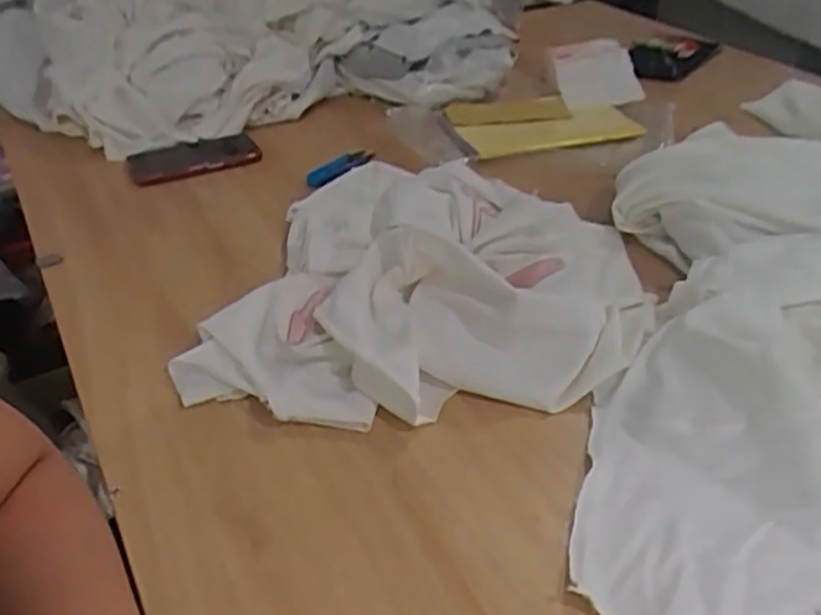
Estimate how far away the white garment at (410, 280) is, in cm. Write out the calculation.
Endpoints: (199, 323), (655, 320)
Physical span ≈ 43.2 cm
Span in the image = √((655 - 199)² + (323 - 320)²) = 456 px
Focal length ≈ 720 px
Distance from the camera = focal length × physical span / span in the image = 720 × 43.2 / 456 = 68.2 cm
